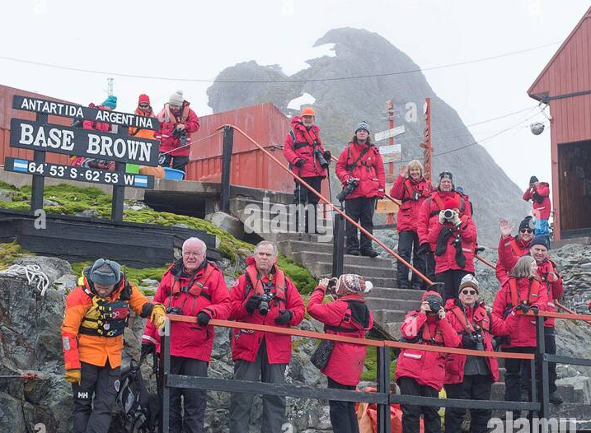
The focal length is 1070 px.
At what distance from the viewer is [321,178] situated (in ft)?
49.5

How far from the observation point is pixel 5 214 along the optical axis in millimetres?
12051

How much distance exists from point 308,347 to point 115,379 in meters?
3.65

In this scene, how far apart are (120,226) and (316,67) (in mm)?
62262

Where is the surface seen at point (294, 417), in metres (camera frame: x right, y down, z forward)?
(-0.01, 1.97, 10.38)

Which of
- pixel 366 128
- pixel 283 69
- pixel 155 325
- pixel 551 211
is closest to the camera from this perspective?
pixel 155 325

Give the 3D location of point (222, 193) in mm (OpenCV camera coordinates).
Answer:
(-1107, -340, 16128)

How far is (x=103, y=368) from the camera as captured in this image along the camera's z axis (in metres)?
8.28

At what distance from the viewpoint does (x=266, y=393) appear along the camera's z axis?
8543 mm

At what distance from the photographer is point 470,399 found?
10.3 meters

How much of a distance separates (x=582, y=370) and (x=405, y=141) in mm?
47172

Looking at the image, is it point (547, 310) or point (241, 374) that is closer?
point (241, 374)

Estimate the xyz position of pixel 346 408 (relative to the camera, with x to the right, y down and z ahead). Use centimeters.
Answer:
(45, 170, 940)

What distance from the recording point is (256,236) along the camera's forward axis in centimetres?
1593

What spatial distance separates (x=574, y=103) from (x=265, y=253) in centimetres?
1672

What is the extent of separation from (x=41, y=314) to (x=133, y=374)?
1.53 metres

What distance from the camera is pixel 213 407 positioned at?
10.0 m

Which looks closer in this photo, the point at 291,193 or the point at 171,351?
the point at 171,351

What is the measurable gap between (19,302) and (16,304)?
43 millimetres

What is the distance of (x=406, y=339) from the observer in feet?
33.8

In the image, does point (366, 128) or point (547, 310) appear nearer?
point (547, 310)

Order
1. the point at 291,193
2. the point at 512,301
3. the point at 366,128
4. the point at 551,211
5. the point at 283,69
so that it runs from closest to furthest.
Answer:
1. the point at 512,301
2. the point at 366,128
3. the point at 291,193
4. the point at 551,211
5. the point at 283,69

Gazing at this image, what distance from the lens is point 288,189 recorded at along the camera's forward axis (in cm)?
1775
